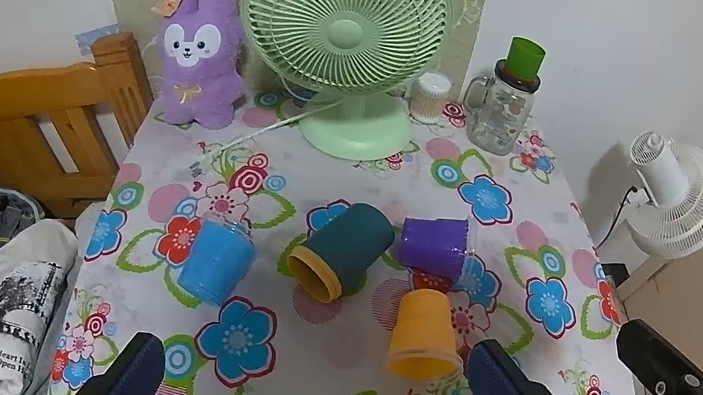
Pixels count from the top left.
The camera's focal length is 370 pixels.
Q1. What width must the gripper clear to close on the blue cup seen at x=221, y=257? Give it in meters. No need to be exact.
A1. 0.06

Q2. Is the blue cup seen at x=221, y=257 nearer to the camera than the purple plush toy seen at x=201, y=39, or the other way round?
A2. blue cup

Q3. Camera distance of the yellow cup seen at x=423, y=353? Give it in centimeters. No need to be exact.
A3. 30

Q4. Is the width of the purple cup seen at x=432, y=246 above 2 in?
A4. yes

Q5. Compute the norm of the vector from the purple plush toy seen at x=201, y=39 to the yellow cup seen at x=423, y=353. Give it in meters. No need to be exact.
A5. 0.50

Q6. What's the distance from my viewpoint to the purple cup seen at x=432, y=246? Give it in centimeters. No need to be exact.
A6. 38

